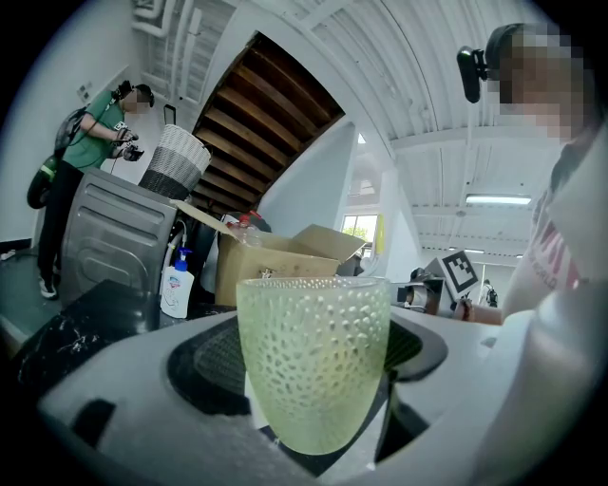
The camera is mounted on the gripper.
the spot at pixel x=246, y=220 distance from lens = 847 mm
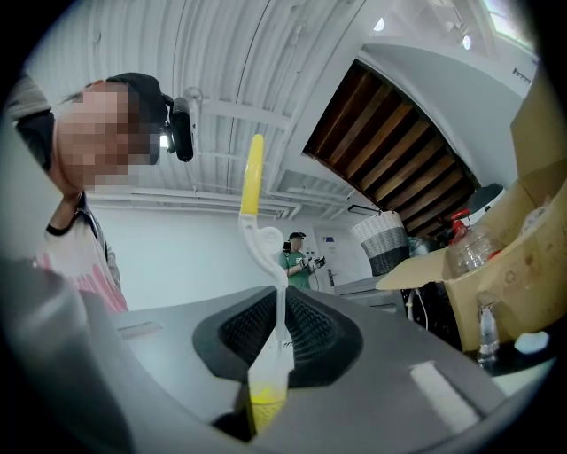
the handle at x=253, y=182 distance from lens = 98 mm
